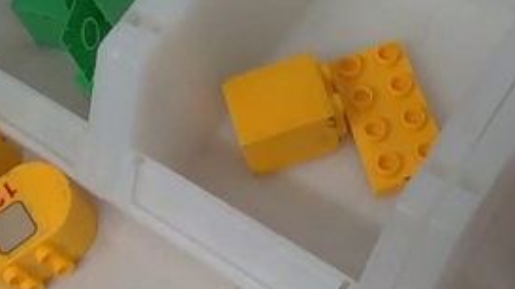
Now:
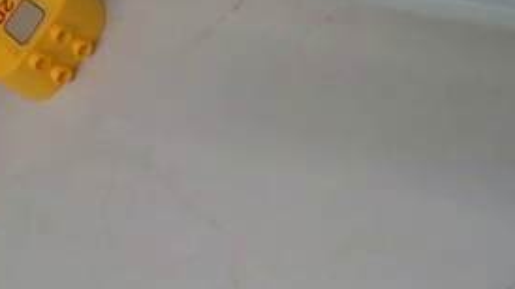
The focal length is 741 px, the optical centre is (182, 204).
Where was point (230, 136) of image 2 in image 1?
out of view
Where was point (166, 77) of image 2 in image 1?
out of view
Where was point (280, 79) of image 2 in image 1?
out of view
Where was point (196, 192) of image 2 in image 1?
out of view
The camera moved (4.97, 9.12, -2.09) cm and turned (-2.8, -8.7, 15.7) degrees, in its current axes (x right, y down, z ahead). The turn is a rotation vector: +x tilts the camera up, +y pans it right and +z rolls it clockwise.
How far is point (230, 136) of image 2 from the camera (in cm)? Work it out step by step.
Same point in image 1: out of view, so can't triangulate
Depth: about 30.9 cm
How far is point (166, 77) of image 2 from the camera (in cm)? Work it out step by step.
Same point in image 1: out of view, so can't triangulate
Depth: about 33.1 cm
